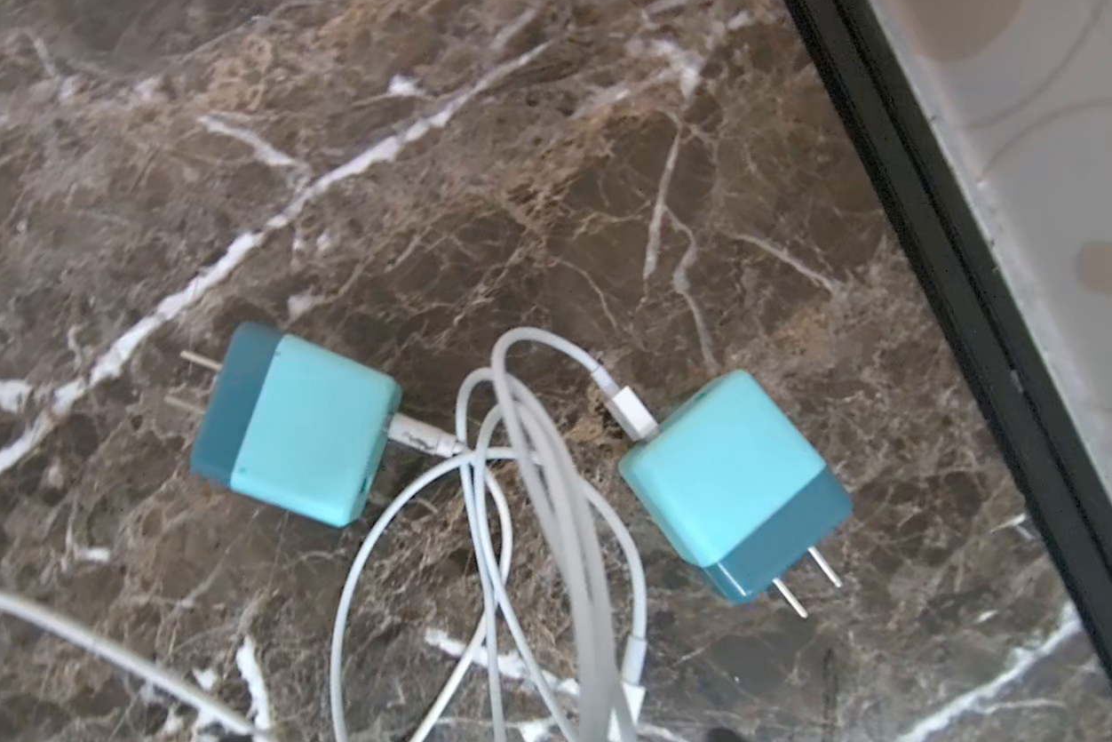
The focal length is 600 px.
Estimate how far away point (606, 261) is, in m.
0.185
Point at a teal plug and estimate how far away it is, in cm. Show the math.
Location: (298, 412)
Edge pixels: (213, 395), (381, 455)
Span in the image = sqrt((381 - 213)**2 + (455 - 395)**2) = 178 px
Real span ~ 4.7 cm
Depth = focal length * real span / span in the image = 600 * 4.7 / 178 = 15.8 cm
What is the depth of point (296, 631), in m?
0.180
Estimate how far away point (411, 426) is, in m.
0.165
